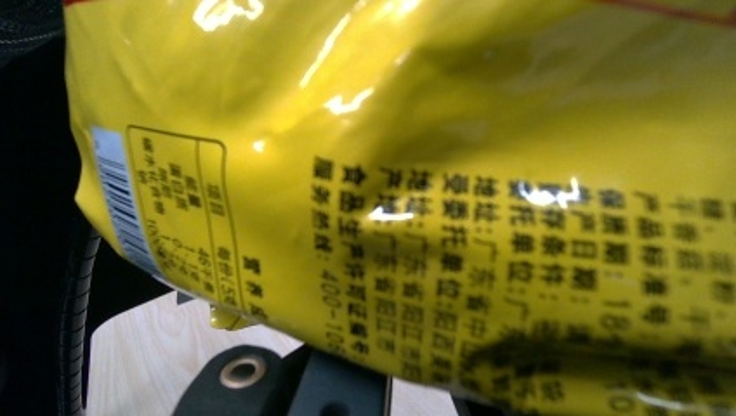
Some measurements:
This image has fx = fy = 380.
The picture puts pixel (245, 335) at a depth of 30.2 centimetres.
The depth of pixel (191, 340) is 30.9 centimetres.
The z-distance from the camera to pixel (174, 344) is 30.9 centimetres.
